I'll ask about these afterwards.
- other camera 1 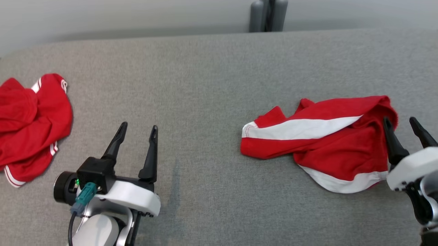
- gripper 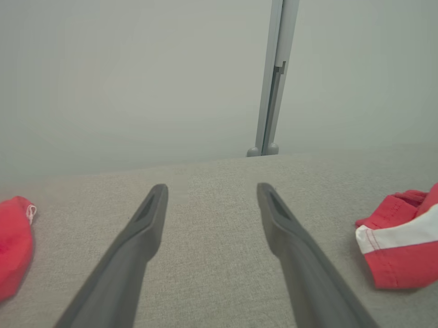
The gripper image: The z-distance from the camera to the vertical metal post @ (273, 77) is 0.676 metres.
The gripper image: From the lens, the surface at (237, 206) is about 0.303 metres away.
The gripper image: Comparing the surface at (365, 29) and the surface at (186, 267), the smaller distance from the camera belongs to the surface at (186, 267).
